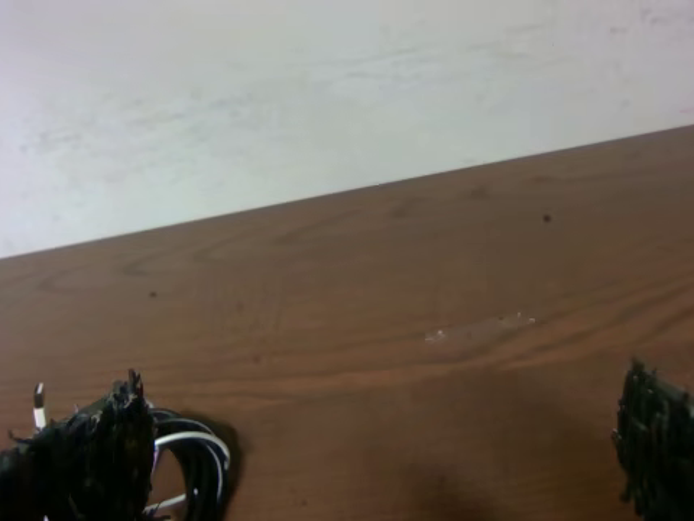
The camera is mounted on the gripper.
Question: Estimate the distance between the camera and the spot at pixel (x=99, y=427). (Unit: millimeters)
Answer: 83 millimetres

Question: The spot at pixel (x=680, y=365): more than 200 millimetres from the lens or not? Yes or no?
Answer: Yes

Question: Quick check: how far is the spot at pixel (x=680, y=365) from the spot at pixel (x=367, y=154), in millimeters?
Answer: 412 millimetres

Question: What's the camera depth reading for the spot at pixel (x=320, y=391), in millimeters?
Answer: 335 millimetres

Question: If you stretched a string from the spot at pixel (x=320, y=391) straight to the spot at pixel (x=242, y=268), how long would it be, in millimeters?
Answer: 219 millimetres

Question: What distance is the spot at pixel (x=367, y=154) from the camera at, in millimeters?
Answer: 591 millimetres

